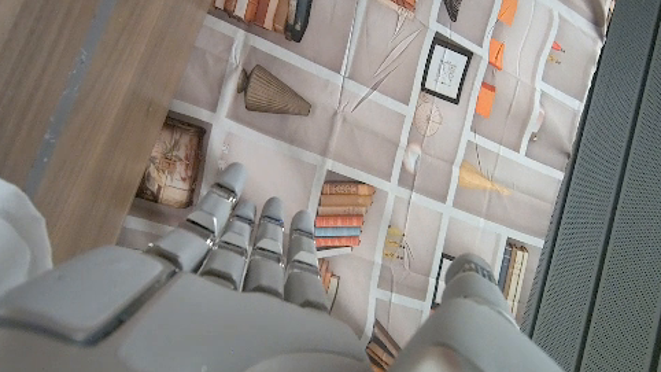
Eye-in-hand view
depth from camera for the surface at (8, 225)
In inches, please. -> 5.8 inches
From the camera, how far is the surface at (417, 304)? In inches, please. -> 25.1 inches
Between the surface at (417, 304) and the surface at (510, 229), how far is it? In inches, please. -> 10.9 inches
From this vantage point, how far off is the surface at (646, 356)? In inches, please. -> 40.0 inches
